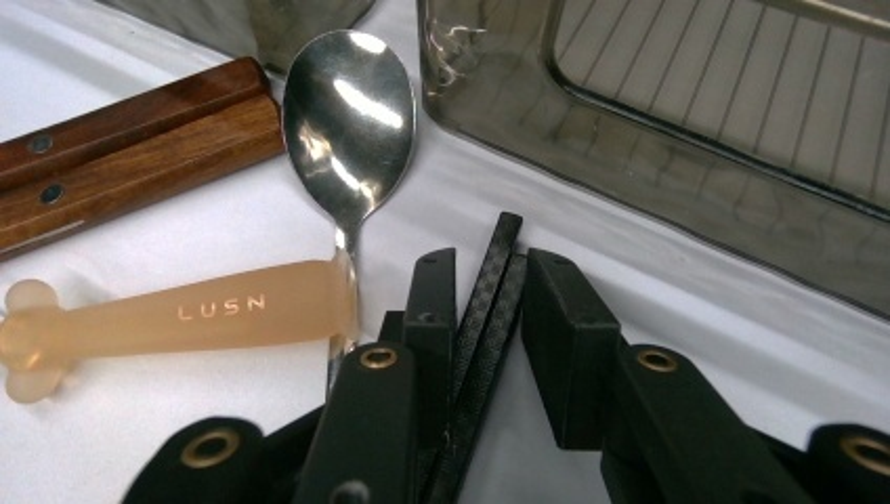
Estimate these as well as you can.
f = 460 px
[request] Out of the spoon at [347, 108] and the orange translucent handle marked LUSN, which one is the farther away? Reply in plain English.
[reply] It's the spoon.
[request] Could you tell me the width of the spoon at [347, 108]? Roughly is fine. Reply in plain English.
[reply] About 32 millimetres, judging by the image.
[request] Give me the direct distance from the orange translucent handle marked LUSN at [286, 303] to the spoon at [347, 108]. Roughly is fine. Reply in plain English.
[reply] I'd say 55 millimetres.
